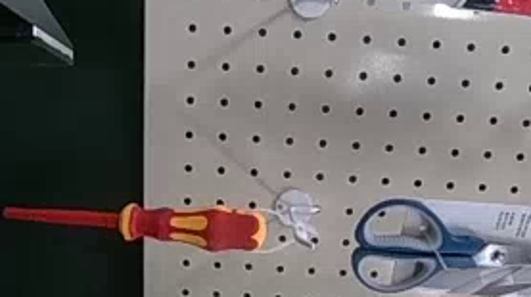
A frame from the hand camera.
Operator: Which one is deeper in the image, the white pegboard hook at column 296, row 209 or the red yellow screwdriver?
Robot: the white pegboard hook
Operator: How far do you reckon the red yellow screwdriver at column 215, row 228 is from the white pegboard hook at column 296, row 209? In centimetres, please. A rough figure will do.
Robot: roughly 10 cm
